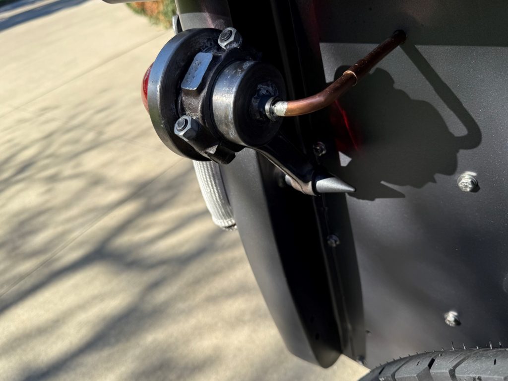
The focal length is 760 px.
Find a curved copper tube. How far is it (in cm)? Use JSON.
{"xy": [340, 82], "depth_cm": 45.9}
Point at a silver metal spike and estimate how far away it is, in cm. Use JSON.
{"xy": [333, 186], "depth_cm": 53.8}
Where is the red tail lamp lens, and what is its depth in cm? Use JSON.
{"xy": [146, 87], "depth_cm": 60.9}
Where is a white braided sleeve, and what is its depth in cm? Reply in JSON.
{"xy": [215, 193], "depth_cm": 62.2}
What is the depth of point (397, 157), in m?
0.533
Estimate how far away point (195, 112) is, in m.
0.475
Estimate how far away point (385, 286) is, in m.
0.621
